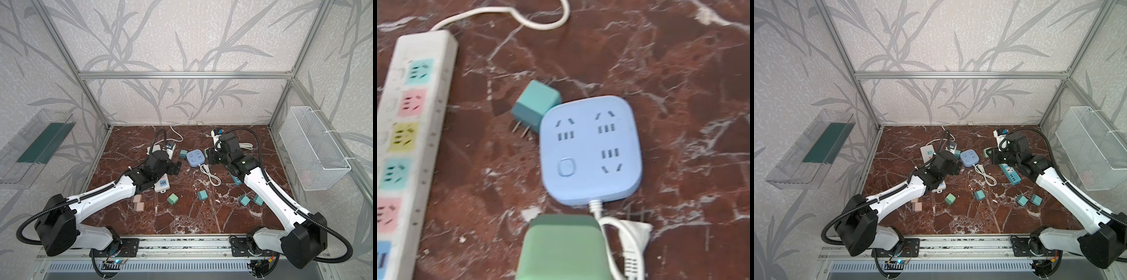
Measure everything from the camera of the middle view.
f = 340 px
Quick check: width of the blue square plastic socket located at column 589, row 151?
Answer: 99 millimetres
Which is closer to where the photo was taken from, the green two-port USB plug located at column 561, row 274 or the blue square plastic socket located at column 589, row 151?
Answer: the green two-port USB plug
